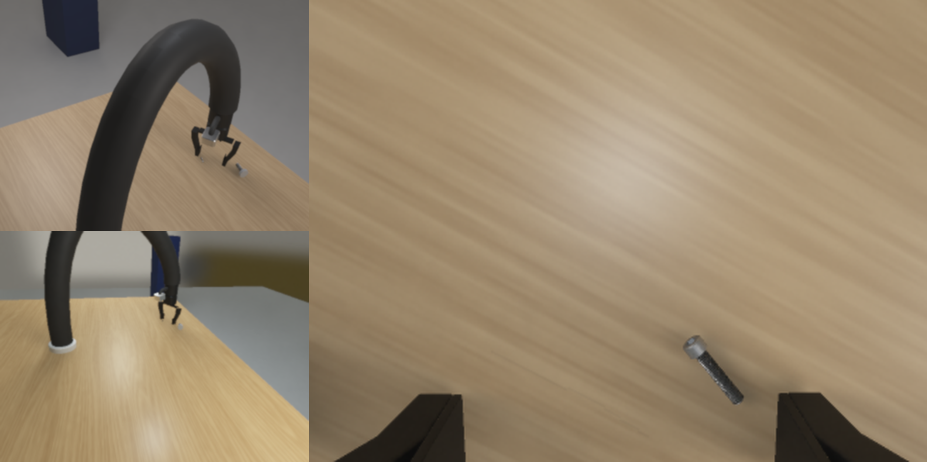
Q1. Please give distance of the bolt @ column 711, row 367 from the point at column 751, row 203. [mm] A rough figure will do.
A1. 36 millimetres

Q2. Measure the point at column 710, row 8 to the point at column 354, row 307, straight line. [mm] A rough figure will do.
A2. 96 millimetres

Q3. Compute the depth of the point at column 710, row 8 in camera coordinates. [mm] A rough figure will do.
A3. 112 millimetres

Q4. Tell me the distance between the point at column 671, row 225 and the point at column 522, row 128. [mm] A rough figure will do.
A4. 37 millimetres

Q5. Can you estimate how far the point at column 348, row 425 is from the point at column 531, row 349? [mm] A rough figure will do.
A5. 44 millimetres

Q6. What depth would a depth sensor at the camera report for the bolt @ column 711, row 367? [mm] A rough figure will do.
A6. 120 millimetres

